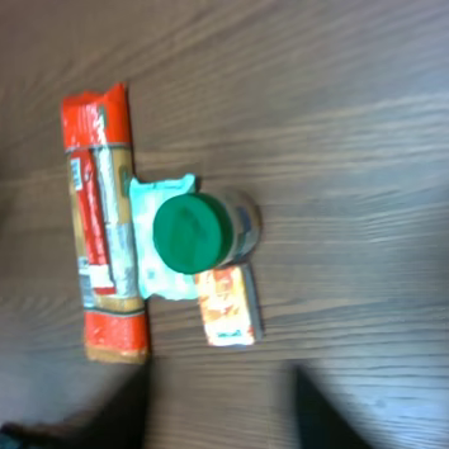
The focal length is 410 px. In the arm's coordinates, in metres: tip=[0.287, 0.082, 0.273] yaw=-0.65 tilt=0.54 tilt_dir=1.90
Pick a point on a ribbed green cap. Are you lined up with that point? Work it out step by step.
Ribbed green cap: pixel (193, 232)
Where the gripper would land: (372, 228)
Offset right in the image ≈ -0.125 m
Offset up in the image ≈ -0.003 m
Image right, in the arm's axes = (cos(yaw), sin(yaw)) = (cos(-0.65), sin(-0.65)) = (0.796, -0.605)
Image up, in the arm's axes = (-sin(yaw), cos(yaw)) = (0.605, 0.796)
Move = offset right * image right + offset up * image up = -0.125 * (0.796, -0.605) + (-0.003) * (0.605, 0.796) = (-0.101, 0.073) m
Goal = tip + move = (0.287, 0.082) + (-0.101, 0.073) = (0.186, 0.155) m
Length of the move = sqrt((-0.101)^2 + 0.073^2) = 0.125 m
Lined up (within 0.02 m)? 0.125 >= 0.02, so no
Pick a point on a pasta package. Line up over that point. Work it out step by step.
Pasta package: pixel (94, 112)
Where the gripper would land: (372, 228)
Offset right in the image ≈ -0.275 m
Offset up in the image ≈ 0.105 m
Image right, in the arm's axes = (cos(yaw), sin(yaw)) = (cos(-0.65), sin(-0.65)) = (0.796, -0.605)
Image up, in the arm's axes = (-sin(yaw), cos(yaw)) = (0.605, 0.796)
Move = offset right * image right + offset up * image up = -0.275 * (0.796, -0.605) + 0.105 * (0.605, 0.796) = (-0.155, 0.250) m
Goal = tip + move = (0.287, 0.082) + (-0.155, 0.250) = (0.132, 0.332) m
Length of the move = sqrt((-0.155)^2 + 0.250^2) = 0.294 m
Already lined up (within 0.02 m)? 0.294 >= 0.02, so no
